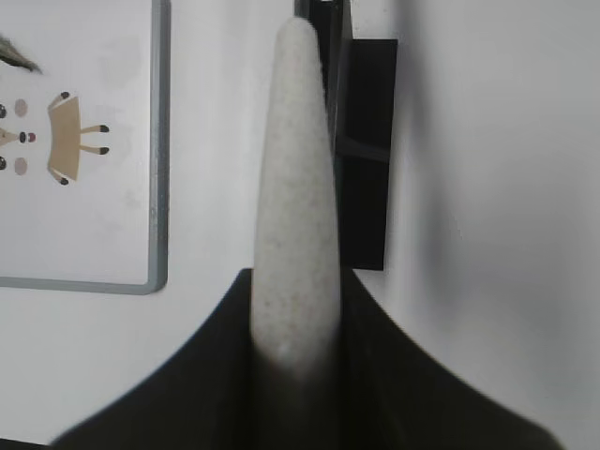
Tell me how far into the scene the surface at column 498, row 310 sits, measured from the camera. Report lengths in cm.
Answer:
Approximately 32.1 centimetres.
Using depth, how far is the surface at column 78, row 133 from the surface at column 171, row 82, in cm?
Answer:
Approximately 8.0 centimetres.
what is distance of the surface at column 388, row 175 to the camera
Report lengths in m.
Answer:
Approximately 0.324 metres.
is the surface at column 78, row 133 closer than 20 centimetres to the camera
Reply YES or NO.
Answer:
NO.
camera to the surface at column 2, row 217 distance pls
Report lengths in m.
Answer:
Approximately 0.357 metres.
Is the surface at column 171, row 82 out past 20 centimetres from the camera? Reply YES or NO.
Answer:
YES.
